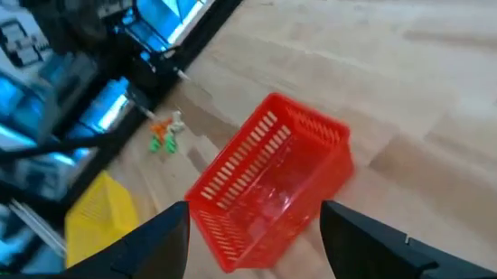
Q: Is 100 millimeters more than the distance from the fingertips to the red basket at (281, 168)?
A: No
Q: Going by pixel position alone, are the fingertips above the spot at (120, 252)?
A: Yes
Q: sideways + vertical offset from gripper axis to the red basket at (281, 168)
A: Right by 44 millimeters, down by 65 millimeters
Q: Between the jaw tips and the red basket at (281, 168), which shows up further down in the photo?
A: The jaw tips
